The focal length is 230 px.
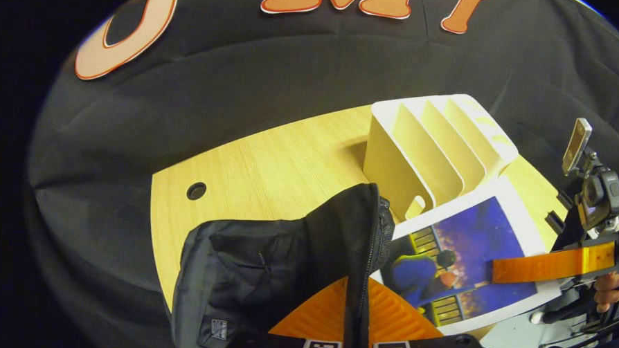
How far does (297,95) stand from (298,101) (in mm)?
26

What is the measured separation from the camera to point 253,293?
10.93 inches

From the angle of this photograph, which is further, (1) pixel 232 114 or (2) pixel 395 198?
(1) pixel 232 114

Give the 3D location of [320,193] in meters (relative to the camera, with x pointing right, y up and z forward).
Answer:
(0.024, -0.047, 0.477)

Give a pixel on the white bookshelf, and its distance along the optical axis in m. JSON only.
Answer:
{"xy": [432, 144], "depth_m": 0.363}

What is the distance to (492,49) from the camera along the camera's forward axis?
545mm

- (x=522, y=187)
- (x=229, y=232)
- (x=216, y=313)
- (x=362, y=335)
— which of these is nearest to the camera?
(x=362, y=335)

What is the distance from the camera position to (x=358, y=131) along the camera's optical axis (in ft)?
2.04

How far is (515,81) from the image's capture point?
706mm

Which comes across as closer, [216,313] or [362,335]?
[362,335]

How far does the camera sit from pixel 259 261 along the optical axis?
0.31 metres

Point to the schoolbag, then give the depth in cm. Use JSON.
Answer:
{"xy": [259, 274], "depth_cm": 30.0}

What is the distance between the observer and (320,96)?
589 mm

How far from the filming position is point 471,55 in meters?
0.57

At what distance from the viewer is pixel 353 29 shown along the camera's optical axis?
0.41 meters

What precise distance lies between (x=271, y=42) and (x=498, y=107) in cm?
124.9

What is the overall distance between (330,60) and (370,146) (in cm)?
27.1

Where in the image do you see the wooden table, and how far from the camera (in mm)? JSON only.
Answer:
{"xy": [273, 162], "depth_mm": 547}

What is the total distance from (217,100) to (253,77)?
0.10m

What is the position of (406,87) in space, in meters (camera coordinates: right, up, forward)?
(0.323, 0.357, 0.673)

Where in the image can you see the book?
(467,259)
